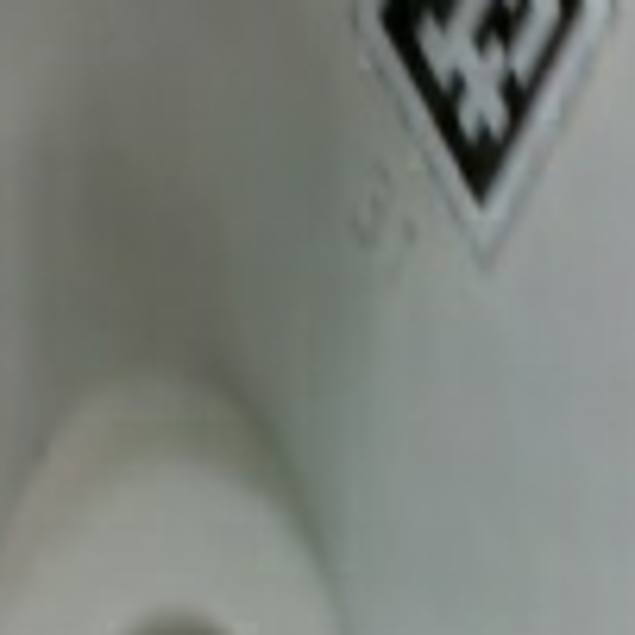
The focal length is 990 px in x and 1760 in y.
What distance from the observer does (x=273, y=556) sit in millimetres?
104

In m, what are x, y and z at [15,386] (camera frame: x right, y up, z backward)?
(-0.037, -0.005, -0.122)

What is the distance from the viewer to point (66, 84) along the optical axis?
120 millimetres

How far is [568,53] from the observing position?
5.16 inches

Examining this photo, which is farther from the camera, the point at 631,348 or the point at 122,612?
the point at 631,348

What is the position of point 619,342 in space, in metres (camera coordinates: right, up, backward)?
(0.041, -0.002, -0.136)

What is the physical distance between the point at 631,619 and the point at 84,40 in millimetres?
87

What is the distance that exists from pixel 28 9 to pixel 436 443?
0.060m

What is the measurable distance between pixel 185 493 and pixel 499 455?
0.051 metres

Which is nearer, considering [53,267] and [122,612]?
[122,612]

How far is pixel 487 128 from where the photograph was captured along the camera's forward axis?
131mm

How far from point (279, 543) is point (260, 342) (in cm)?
2.7

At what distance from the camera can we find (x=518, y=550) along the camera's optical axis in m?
0.138

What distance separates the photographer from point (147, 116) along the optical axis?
12.2 centimetres

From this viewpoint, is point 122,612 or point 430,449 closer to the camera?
point 122,612

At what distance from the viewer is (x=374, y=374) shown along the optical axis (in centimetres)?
13.2

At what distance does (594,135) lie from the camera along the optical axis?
13.3cm

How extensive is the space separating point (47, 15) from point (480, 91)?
0.054 metres

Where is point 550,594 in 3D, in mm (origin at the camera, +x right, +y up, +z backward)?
(33, -22, -139)

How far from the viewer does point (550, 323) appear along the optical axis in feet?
0.441
